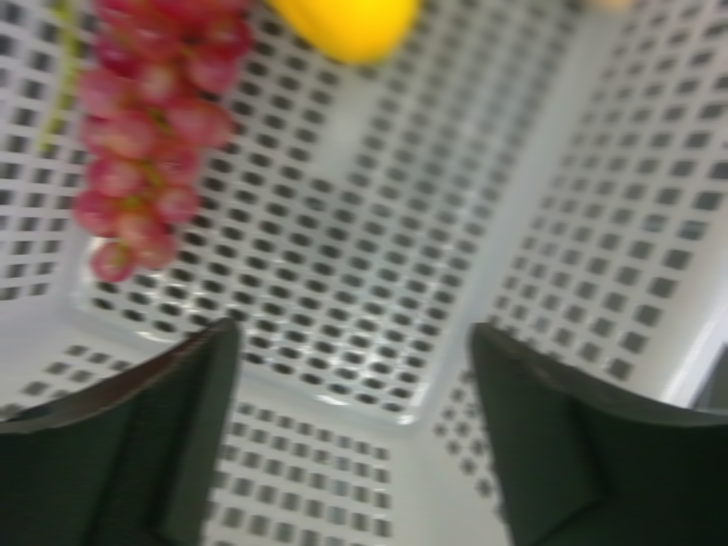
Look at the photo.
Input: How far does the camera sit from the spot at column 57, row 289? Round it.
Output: 21 cm.
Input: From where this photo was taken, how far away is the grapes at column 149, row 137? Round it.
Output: 17 cm.
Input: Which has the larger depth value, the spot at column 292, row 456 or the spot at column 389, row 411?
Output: The spot at column 389, row 411.
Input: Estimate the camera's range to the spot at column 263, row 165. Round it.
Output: 22 cm.
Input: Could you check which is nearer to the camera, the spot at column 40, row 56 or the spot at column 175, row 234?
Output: The spot at column 40, row 56.
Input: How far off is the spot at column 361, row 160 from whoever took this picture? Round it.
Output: 22 cm.
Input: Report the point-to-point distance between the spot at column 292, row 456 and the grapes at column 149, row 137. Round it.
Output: 15 cm.
